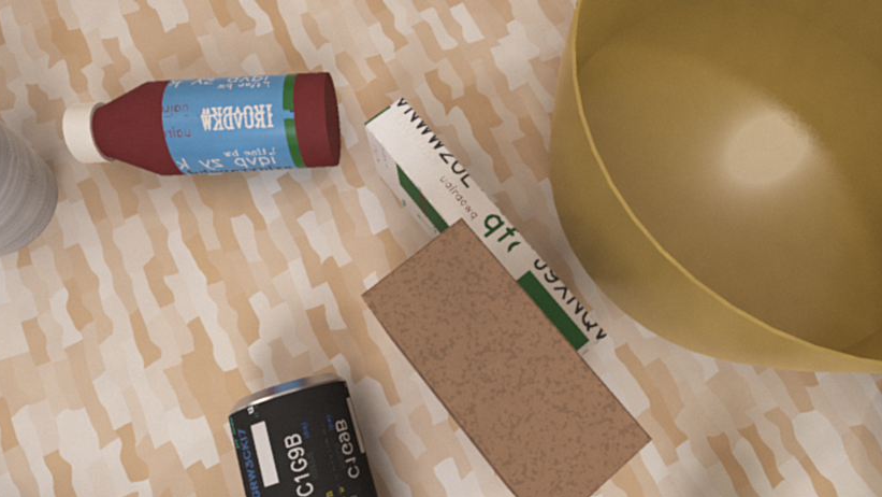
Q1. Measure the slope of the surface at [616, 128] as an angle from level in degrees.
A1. Approx. 0°.

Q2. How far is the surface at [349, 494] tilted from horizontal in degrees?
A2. Approx. 45°.

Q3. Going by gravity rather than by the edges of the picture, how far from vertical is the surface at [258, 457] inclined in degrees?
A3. Approx. 63°.

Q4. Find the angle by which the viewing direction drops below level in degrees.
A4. Approx. 74°.

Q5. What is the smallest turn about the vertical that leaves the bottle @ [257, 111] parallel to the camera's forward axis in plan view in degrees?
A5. Approx. 87°.

